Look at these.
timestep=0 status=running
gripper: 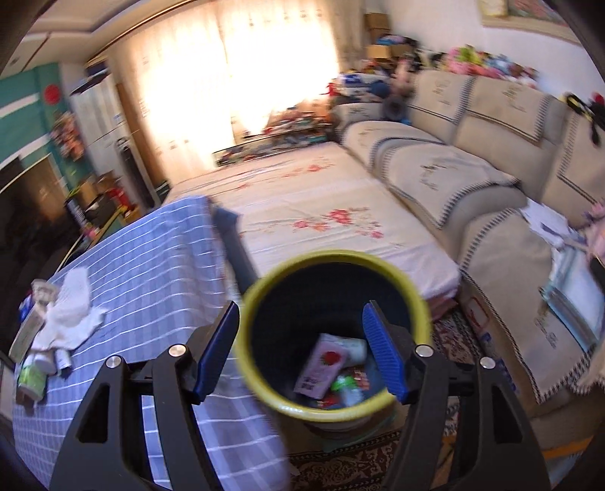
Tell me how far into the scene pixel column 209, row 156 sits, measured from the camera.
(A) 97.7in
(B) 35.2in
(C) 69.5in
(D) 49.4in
A
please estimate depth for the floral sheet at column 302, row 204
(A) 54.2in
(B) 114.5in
A
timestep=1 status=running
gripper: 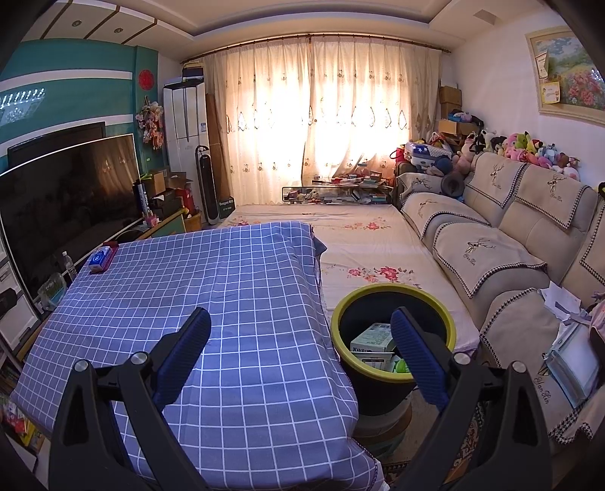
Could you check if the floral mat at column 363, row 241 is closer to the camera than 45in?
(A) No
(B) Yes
A
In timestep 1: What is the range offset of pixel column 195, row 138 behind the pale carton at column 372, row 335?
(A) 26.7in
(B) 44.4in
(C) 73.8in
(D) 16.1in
C
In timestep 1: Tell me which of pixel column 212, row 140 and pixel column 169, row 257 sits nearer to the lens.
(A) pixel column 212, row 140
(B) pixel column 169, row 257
B
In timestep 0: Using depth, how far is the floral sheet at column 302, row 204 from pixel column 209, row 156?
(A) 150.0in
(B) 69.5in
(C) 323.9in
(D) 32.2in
B
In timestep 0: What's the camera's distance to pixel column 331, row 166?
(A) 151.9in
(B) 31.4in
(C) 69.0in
C
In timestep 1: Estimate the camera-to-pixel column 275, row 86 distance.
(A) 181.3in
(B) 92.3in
B
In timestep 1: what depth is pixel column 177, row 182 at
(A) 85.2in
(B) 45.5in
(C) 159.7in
A
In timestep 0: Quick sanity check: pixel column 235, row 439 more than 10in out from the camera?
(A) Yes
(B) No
B
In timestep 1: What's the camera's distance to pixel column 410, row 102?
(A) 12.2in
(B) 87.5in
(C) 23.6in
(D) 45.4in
B
